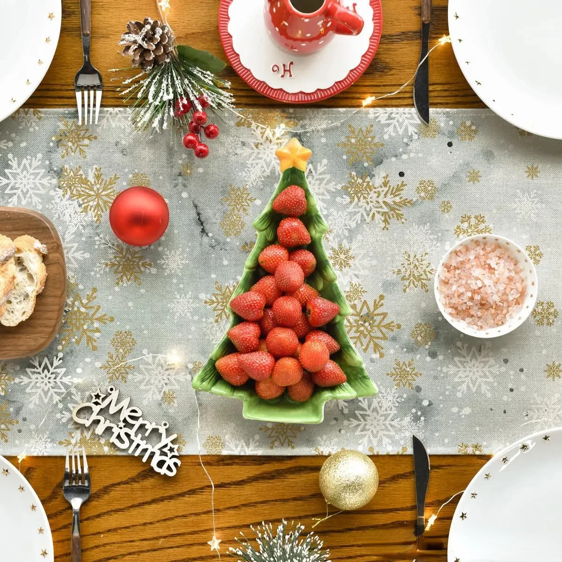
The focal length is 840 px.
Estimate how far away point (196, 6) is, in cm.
83.0
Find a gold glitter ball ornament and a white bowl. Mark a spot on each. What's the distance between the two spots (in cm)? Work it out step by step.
Gold glitter ball ornament: at (348, 480), depth ≈ 78.3 cm
White bowl: at (525, 273), depth ≈ 81.9 cm
Gap in the image plane ≈ 26.1 cm
Depth gap = 81.9 - 78.3 = 3.6 cm
Distance = sqrt(gap in the image plane^2 + depth gap^2) = sqrt(26.1^2 + 3.6^2) = 26.3 cm
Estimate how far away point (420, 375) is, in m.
0.840
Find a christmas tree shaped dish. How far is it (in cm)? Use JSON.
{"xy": [325, 292], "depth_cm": 78.6}
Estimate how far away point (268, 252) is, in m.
0.765
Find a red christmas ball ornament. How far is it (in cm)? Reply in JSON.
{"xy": [138, 216], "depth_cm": 78.6}
